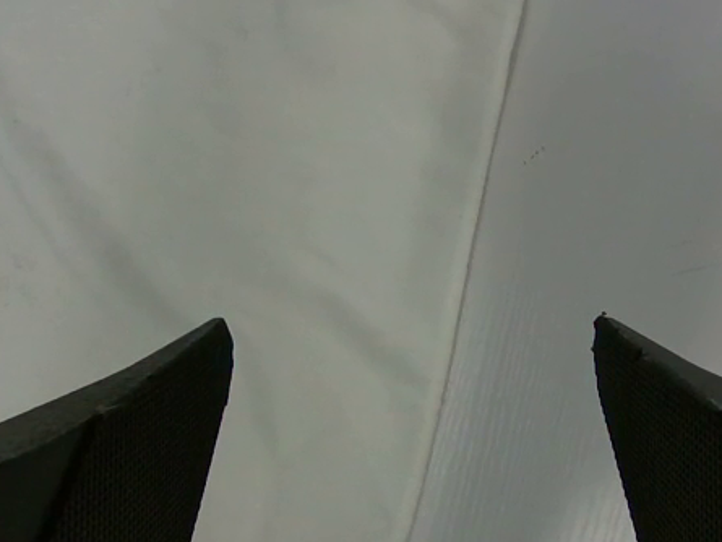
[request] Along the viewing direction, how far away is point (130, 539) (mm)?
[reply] Roughly 101 millimeters.
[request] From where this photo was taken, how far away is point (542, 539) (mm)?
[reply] It's about 330 millimeters away.
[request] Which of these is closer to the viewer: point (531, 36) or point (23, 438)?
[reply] Point (23, 438), it seems.
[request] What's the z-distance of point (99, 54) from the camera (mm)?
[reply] It's 436 millimeters away.
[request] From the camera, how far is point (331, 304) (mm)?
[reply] It's about 374 millimeters away.
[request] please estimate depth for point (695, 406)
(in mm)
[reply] It's 90 millimeters away.
